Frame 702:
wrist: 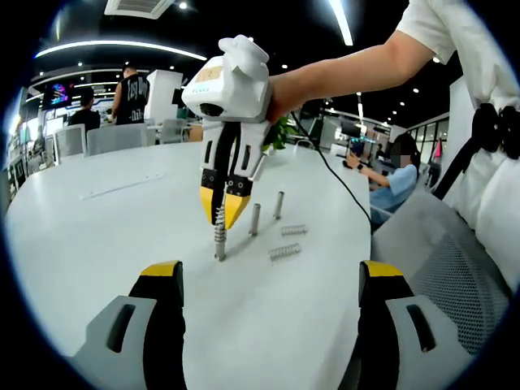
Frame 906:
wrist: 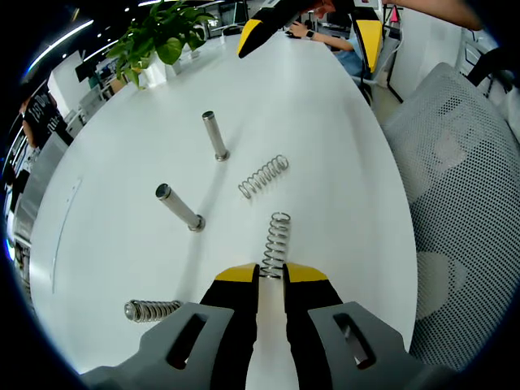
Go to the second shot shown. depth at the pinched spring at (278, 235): 0.138 metres
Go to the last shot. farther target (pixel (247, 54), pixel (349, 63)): pixel (349, 63)
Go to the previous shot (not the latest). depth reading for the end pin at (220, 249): 0.219 metres
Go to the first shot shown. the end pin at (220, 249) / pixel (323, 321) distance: 0.162 metres
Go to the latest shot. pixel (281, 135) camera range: 0.203 metres
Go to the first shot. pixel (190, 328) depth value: 0.120 metres
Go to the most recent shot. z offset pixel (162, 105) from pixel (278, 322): 0.201 metres
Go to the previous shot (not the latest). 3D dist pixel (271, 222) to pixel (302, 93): 0.247 metres
